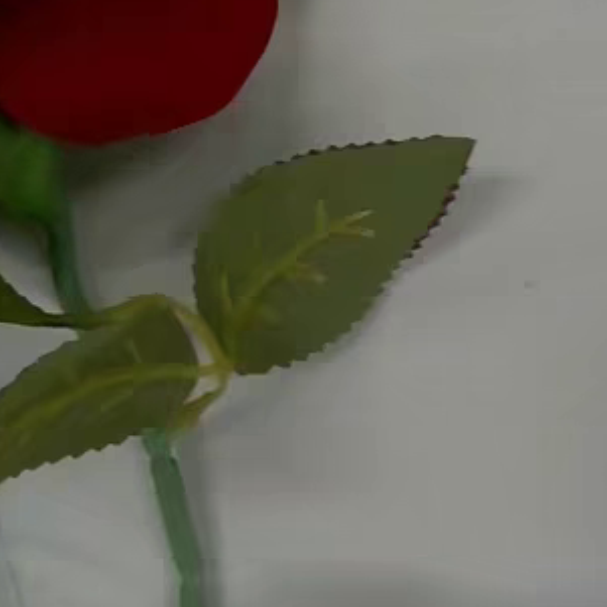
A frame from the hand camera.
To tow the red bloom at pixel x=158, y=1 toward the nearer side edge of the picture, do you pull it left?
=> yes
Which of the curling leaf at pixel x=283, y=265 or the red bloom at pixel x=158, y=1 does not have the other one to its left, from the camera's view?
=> the red bloom
